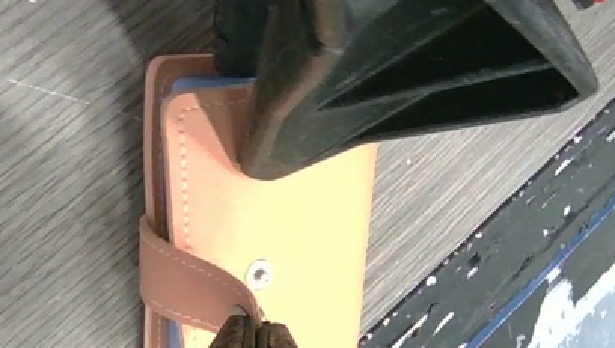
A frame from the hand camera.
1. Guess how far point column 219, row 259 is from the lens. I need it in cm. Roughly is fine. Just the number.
17
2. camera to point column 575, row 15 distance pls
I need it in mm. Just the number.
277
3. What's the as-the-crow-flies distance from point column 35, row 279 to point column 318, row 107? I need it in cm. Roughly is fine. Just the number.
9
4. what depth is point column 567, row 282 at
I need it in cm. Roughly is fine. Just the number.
35
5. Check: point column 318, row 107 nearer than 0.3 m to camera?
Yes
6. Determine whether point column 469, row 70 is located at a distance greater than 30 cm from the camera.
No
